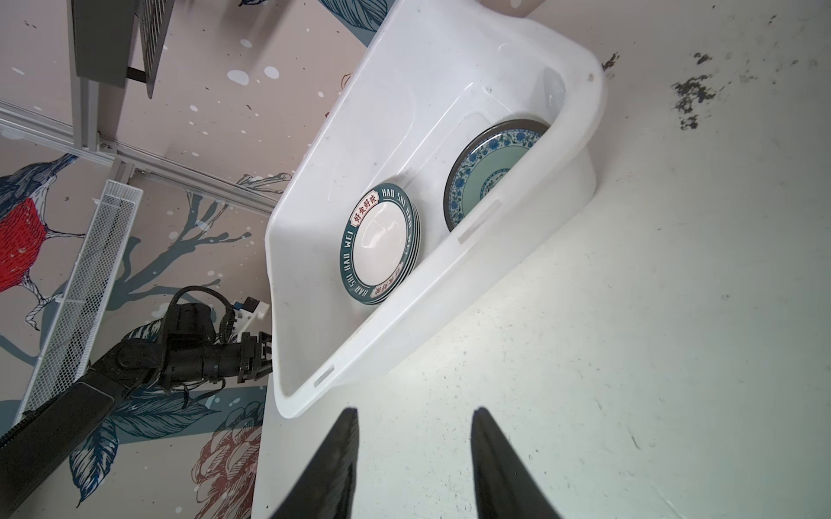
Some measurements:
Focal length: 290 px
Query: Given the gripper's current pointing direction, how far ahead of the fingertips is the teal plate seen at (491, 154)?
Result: 31.7 centimetres
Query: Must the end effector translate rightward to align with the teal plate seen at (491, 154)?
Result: yes
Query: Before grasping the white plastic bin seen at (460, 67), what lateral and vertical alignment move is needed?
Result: 6.9 centimetres right; 12.3 centimetres up
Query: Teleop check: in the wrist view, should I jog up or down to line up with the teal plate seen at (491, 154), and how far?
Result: 2.8 centimetres up
